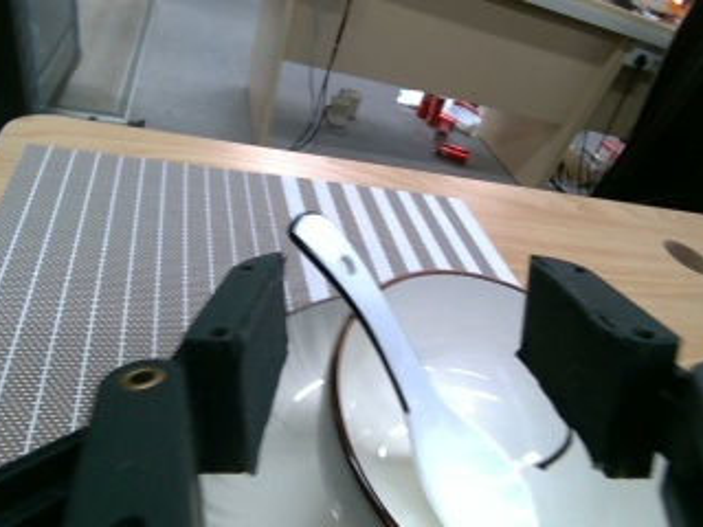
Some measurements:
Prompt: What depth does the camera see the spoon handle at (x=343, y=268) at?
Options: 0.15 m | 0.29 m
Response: 0.15 m

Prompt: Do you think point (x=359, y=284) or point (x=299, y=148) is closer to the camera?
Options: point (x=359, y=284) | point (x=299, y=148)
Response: point (x=359, y=284)

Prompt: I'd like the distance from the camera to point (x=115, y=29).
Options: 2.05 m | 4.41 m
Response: 2.05 m

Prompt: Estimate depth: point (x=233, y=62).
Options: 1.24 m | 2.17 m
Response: 2.17 m

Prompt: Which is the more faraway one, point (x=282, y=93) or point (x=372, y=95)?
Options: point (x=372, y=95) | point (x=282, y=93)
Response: point (x=372, y=95)

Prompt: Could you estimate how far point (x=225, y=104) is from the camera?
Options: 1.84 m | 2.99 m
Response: 1.84 m

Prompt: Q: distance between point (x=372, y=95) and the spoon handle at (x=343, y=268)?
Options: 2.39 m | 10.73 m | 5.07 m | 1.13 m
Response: 2.39 m

